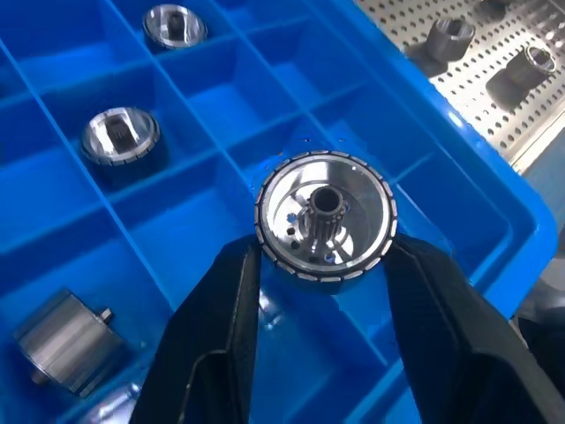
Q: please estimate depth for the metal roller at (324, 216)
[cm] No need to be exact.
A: 9 cm
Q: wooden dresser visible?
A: no
